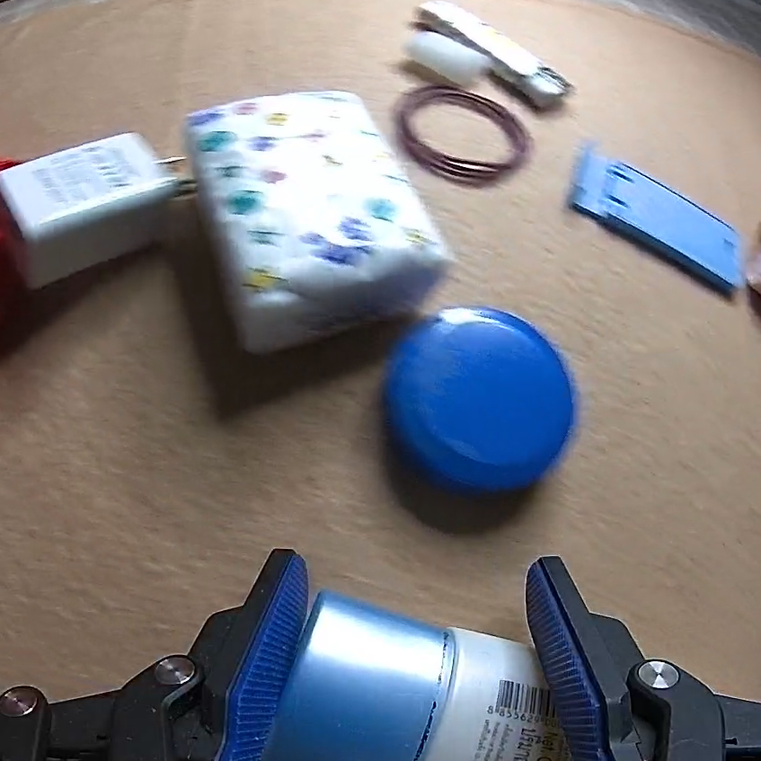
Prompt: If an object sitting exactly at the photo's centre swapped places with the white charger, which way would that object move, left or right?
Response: Left

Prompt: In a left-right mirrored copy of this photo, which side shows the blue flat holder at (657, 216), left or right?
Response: Left

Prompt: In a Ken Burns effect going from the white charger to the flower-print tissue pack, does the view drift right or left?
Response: Right

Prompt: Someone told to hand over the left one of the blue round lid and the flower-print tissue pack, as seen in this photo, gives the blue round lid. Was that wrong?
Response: Yes

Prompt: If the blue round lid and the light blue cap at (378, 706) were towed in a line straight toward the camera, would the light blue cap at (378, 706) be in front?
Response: Yes

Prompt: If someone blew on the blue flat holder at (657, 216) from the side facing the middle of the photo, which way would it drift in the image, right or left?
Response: Right

